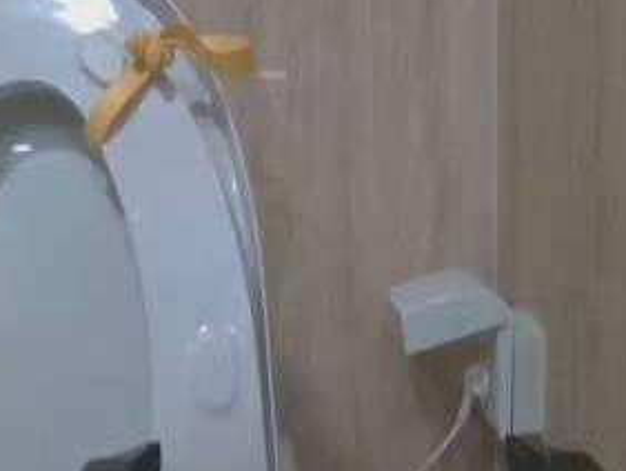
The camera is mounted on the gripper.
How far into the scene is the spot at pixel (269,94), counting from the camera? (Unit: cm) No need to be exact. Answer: It's 89 centimeters away.
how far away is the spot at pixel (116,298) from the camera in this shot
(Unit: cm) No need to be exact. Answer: The depth is 60 centimeters.
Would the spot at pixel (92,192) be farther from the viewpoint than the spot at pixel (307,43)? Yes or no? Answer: No
